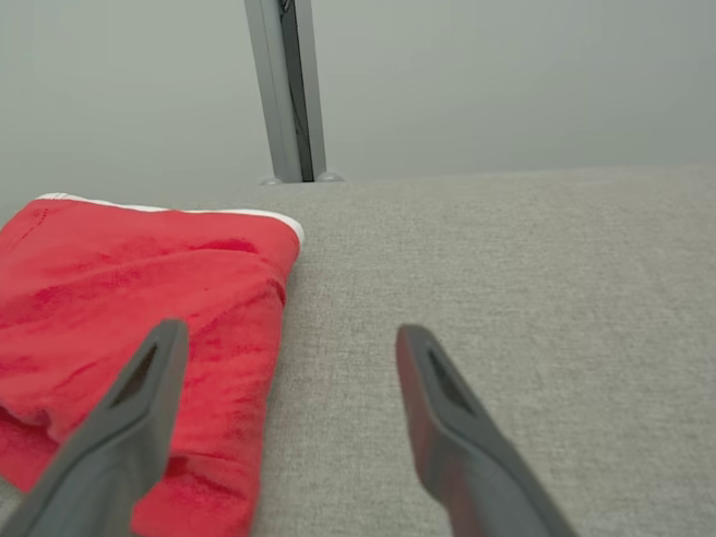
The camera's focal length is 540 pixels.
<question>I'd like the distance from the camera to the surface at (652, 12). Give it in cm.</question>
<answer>59.5</answer>
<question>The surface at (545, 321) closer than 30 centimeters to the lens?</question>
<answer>Yes.</answer>
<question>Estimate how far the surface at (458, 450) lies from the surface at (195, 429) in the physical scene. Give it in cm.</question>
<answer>10.1</answer>
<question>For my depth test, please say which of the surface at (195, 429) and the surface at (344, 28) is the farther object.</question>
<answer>surface at (344, 28)</answer>
